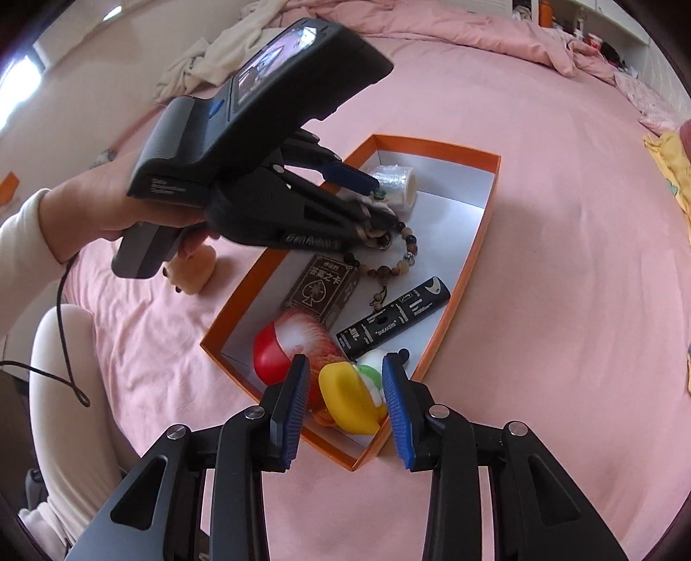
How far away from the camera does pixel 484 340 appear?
189 millimetres

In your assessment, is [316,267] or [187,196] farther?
[316,267]

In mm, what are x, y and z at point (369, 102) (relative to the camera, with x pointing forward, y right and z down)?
(369, 40, -329)

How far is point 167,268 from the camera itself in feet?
0.716

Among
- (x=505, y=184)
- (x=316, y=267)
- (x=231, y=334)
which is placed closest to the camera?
(x=231, y=334)

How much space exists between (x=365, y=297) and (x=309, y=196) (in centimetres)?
10.6

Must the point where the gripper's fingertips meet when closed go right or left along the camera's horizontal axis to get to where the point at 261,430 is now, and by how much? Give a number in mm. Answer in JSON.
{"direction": "left", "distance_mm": 27}

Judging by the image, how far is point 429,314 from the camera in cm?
20.2

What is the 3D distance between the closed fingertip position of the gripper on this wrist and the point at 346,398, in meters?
0.017

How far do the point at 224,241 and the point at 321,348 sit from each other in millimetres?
179

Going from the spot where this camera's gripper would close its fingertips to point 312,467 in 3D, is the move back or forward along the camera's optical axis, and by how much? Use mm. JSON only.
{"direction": "forward", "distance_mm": 34}

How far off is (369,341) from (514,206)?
0.222 m

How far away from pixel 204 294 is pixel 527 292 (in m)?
0.307

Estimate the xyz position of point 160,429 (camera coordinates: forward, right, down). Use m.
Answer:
(0.180, -0.173, 0.126)

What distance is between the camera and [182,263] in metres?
0.224

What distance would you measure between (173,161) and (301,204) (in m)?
0.065

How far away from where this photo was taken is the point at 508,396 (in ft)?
0.548

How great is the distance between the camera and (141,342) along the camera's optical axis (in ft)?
0.727

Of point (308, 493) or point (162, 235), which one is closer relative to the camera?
point (162, 235)

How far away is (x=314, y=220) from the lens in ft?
0.435

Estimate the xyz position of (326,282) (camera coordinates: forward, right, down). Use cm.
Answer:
(21.5, -1.6, -0.9)

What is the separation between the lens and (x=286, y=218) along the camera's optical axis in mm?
111

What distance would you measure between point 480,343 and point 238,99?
0.217m

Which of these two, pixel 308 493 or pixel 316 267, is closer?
pixel 308 493

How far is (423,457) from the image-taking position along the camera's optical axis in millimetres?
63

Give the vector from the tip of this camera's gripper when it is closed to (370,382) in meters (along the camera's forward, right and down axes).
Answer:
(0.017, 0.013, 0.014)

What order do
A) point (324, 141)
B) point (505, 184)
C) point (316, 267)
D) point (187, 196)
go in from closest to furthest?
point (187, 196) < point (316, 267) < point (505, 184) < point (324, 141)
